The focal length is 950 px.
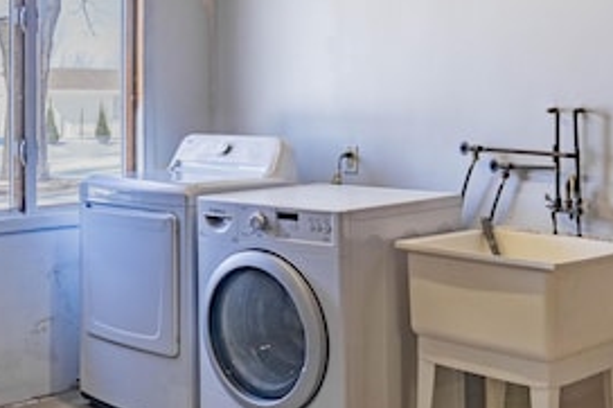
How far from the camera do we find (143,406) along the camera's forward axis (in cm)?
371

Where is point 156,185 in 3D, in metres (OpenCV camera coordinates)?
(-0.58, -0.07, 3.64)

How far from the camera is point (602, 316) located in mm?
3122

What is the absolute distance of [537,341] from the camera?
2911 millimetres

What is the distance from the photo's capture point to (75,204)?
4.13m

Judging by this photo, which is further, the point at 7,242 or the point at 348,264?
the point at 7,242

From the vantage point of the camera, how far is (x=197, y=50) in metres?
4.56

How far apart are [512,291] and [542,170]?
2.47 ft

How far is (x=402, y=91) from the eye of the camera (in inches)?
155

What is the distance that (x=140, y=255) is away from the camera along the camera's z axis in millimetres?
3649

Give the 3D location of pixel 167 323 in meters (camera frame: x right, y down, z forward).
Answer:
(-0.53, 0.45, 3.59)

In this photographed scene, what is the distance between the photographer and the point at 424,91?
3870 mm

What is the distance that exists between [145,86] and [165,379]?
1408 mm

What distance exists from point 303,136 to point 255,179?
0.51m

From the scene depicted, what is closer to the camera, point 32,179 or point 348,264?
point 348,264

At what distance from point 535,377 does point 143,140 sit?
215 cm

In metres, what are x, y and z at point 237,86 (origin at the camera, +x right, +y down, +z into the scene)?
(-0.33, -0.57, 4.57)

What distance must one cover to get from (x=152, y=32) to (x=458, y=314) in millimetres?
2048

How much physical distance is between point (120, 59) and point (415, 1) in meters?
1.39

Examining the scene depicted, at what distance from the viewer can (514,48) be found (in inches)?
142
